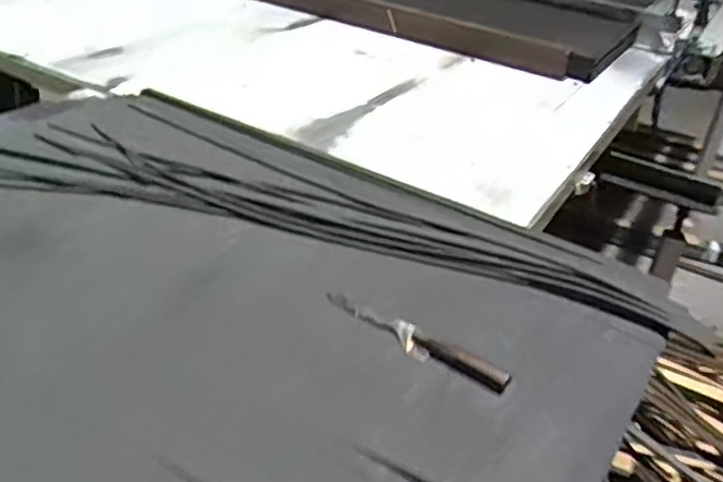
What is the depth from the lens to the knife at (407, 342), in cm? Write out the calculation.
Edge pixels: (326, 297), (506, 387)
True size parallel to the image plane ≈ 22.4 cm
Size in the image = √((506 - 326)² + (387 - 297)²) = 201 px
Focal length ≈ 690 px
Distance from the camera = focal length × true size / size in the image = 690 × 22.4 / 201 = 76.9 cm
